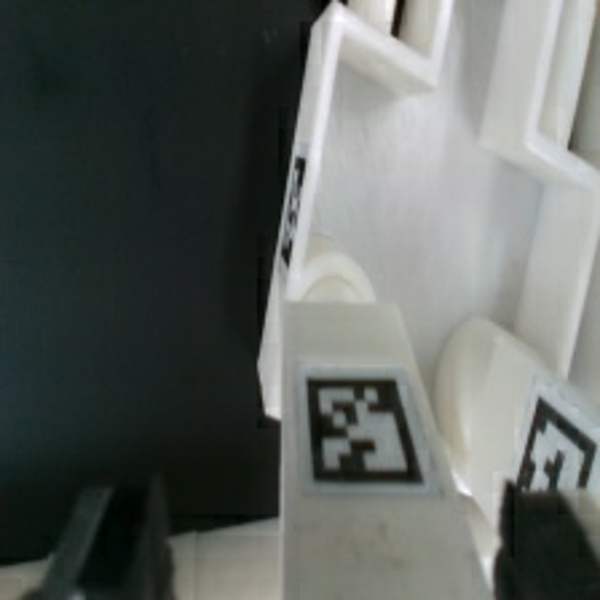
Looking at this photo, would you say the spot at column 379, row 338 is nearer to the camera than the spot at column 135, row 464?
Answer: yes
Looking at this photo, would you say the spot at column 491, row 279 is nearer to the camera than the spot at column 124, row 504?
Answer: no
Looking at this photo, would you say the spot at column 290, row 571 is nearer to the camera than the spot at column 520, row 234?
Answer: yes
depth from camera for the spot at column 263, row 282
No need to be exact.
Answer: 15 cm
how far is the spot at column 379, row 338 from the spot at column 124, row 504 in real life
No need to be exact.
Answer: 5 cm
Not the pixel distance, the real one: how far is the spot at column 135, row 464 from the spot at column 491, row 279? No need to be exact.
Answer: 13 cm
